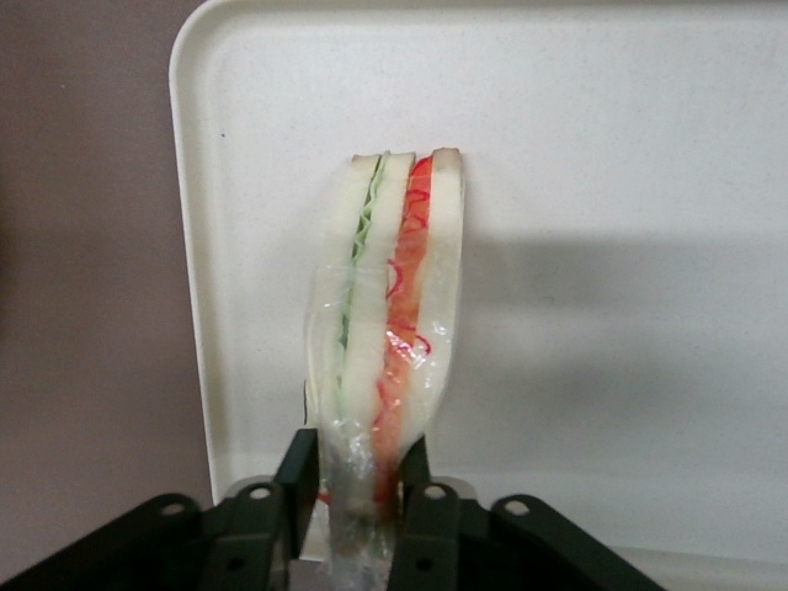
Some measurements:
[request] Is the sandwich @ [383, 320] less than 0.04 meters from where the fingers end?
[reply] No
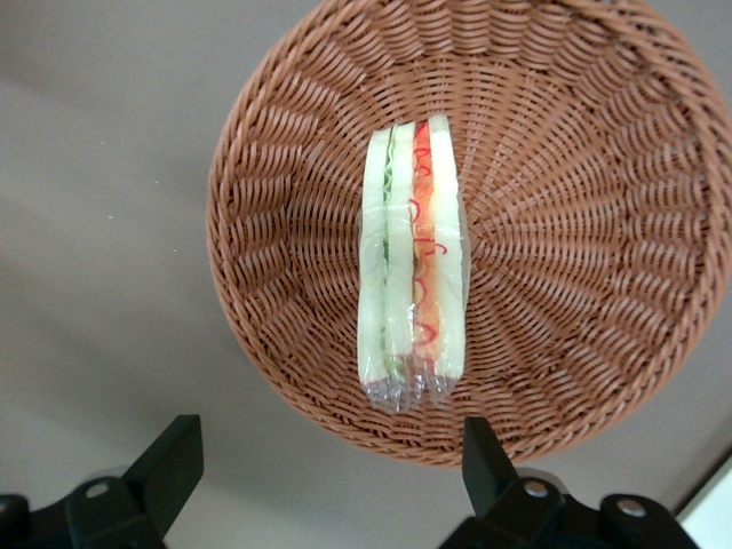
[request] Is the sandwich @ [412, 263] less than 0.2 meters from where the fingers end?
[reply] Yes
